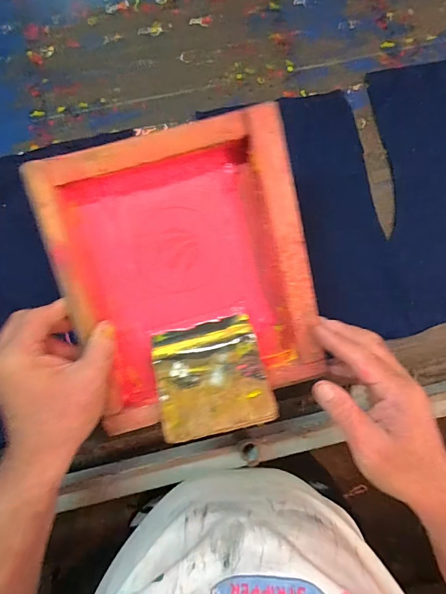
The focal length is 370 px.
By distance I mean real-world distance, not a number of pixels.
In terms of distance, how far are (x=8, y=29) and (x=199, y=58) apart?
26.6 cm

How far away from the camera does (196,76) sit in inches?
20.15

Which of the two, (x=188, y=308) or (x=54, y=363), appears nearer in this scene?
(x=54, y=363)

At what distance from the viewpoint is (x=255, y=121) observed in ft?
1.06

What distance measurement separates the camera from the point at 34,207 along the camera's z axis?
322mm

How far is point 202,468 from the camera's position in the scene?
42.4 centimetres

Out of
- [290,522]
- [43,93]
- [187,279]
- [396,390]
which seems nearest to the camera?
[396,390]

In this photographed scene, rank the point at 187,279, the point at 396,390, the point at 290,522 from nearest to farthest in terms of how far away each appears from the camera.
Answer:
1. the point at 396,390
2. the point at 290,522
3. the point at 187,279

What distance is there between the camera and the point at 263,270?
387 mm

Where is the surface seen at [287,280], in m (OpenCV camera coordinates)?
(0.060, -0.016, 0.348)

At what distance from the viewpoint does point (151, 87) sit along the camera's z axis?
508mm

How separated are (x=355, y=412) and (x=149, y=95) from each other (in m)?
0.47

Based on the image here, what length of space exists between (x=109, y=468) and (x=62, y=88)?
0.49 metres

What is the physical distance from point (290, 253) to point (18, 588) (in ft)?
1.17

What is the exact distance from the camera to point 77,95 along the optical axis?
50.3 cm

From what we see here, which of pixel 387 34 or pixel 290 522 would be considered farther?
pixel 387 34

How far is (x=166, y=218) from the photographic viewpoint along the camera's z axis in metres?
0.38

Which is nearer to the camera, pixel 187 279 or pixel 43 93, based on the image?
pixel 187 279

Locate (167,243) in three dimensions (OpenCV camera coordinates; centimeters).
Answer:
(-5.7, -5.5, 38.1)

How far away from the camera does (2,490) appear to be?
28.9 centimetres

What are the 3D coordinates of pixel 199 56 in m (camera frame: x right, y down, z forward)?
(-0.033, -0.336, 0.516)

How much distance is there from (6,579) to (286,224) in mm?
365

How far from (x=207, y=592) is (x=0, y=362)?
0.780 feet
